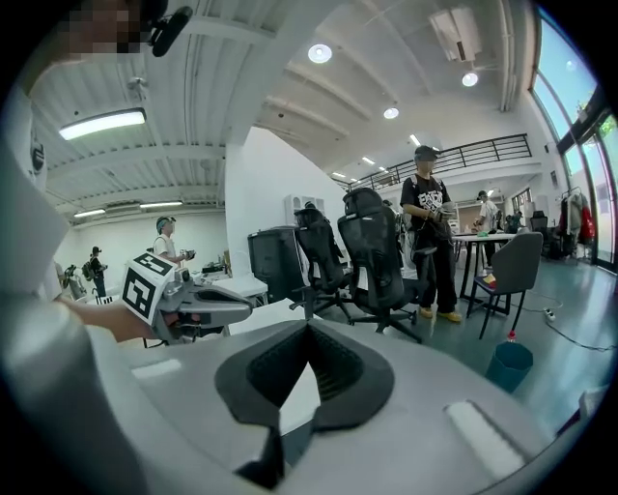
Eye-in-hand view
- I'd like the distance from the camera to the surface at (286, 157). Tell me briefly.
- Roughly 2.95 metres.
- Need to know the nearer one: the surface at (234, 166) or the surface at (345, 173). Tell me briefly.
- That would be the surface at (234, 166).
- Identify whichever of the surface at (252, 133) and the surface at (291, 141) lies farther from the camera. Tell me briefly.
- The surface at (291, 141) is the farther one.
- how far apart the surface at (291, 141) and the surface at (286, 157)
Tell me briefly.
- I get 3.34 metres.
- Of the two, the surface at (245, 209) and the surface at (373, 135), which is closest to the camera? Tell me briefly.
- It's the surface at (245, 209).
- dist the surface at (373, 135) to the surface at (345, 173)? Tell me briefly.
- It's about 2.27 metres.
